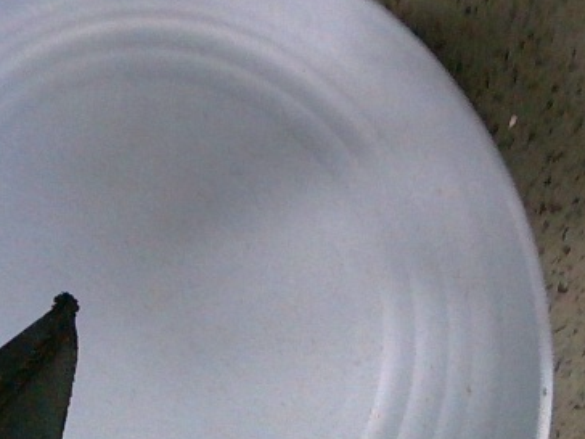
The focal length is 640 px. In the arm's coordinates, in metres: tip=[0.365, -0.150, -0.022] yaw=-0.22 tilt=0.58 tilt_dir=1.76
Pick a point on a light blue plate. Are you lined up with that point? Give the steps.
Light blue plate: pixel (155, 225)
Going straight down, the gripper lands at: (377, 271)
Gap right in the picture ≈ -0.062 m
Gap up in the picture ≈ 0.011 m
Picture right, in the arm's axes = (cos(yaw), sin(yaw)) = (cos(-0.22), sin(-0.22)) = (0.976, -0.218)
Picture up, in the arm's axes = (-sin(yaw), cos(yaw)) = (0.218, 0.976)
Move = gap right * picture right + gap up * picture up = -0.062 * (0.976, -0.218) + 0.011 * (0.218, 0.976) = (-0.058, 0.024) m
New position = tip + move = (0.365, -0.150) + (-0.058, 0.024) = (0.307, -0.126) m
Distance to move = sqrt((-0.058)^2 + 0.024^2) = 0.063 m
Lined up (within 0.02 m)? 0.063 >= 0.02, so no
